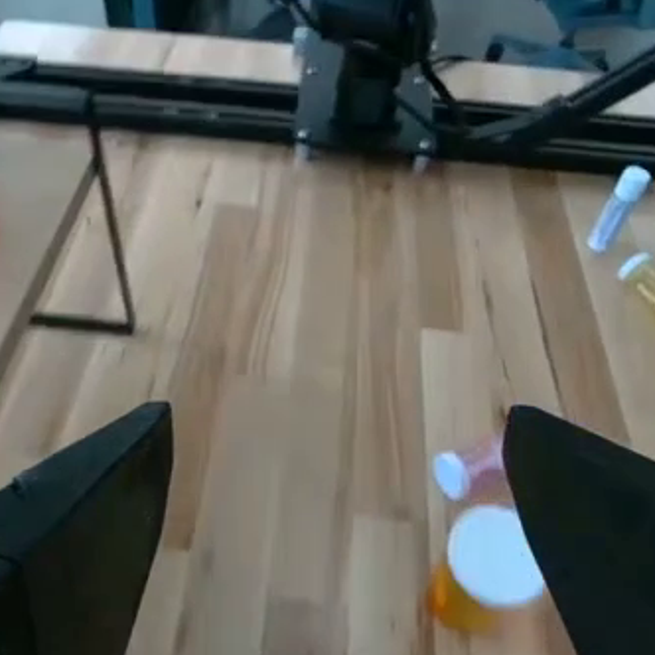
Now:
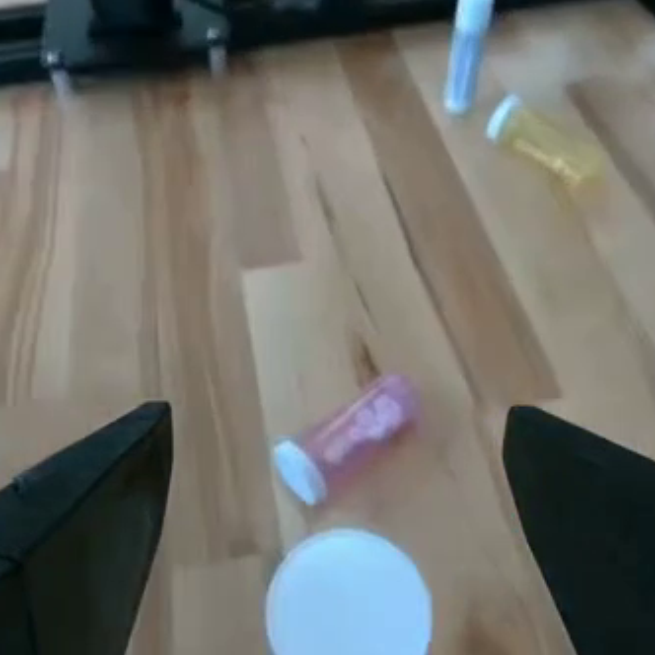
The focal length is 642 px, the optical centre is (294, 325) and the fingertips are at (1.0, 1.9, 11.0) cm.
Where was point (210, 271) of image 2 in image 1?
[398, 321]
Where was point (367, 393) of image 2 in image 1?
[498, 435]
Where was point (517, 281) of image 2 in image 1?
[620, 387]
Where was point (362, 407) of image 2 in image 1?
[495, 443]
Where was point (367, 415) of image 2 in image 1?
[497, 450]
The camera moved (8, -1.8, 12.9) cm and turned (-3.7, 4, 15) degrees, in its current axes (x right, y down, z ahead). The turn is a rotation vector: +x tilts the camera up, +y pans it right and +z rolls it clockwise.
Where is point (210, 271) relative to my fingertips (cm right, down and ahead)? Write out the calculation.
In image 1: (398, 321)
Lens distortion: small
Without the rotation = (398, 321) rotated by (3.7, -4, -15) degrees = (343, 259)
Disparity in x = 343 − 210 = 133 px
Pixels from centre = 343 − 294 = 49 px
Depth = (focal length × move right − pixels from centre × move ahead) / disparity = (642 × 8 − 49 × 12.9) / 133 = (5136 − 632.1) / 133 = 4503.9 / 133 = 33.9 cm
Right of the camera = (x − centre x) × depth / focal length = (210 − 294) × 33.9 / 642 = -4.4 cm
Down from the camera = (y − centre y) × depth / focal length = (271 − 325) × 33.9 / 642 = -2.9 cm
From the fingertips = (right, down, depth) − fingertips = (-4.4, -2.9, 33.9) − (1.0, 1.9, 11.0) = (-5.4, -4.8, 22.9) cm
Is that point where the fingertips would close? no
